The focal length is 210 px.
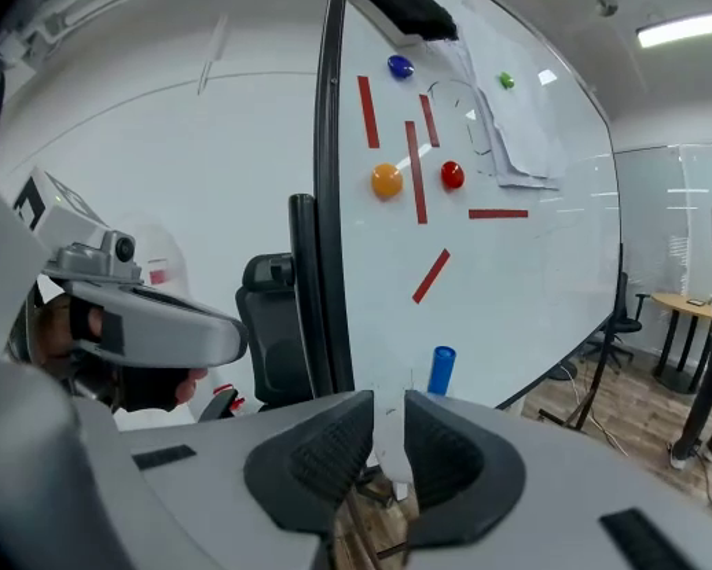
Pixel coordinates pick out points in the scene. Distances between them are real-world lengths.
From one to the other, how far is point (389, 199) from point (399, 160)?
0.04 meters

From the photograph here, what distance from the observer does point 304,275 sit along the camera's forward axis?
0.522ft

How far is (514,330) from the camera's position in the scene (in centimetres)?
25.7

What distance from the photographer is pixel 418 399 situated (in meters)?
0.09

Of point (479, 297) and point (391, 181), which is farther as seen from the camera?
point (479, 297)

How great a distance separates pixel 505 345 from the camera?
25.5 cm

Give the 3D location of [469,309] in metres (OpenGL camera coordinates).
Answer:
(0.135, -0.030, -0.223)

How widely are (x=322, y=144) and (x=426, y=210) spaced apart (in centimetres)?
11.4

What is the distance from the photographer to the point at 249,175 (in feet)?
3.02

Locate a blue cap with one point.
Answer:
[439,368]

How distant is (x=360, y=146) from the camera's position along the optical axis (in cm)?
16.6

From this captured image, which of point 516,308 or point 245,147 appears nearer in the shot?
point 516,308

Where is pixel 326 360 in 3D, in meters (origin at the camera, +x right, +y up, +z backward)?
(-0.027, -0.065, -0.175)

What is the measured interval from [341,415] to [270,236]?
3.366 ft

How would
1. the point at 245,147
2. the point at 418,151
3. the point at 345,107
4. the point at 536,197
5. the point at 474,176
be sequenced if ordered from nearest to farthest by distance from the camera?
the point at 345,107, the point at 418,151, the point at 474,176, the point at 536,197, the point at 245,147

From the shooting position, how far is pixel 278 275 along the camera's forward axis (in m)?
0.17

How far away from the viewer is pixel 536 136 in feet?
0.71

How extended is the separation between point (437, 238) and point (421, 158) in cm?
8.3
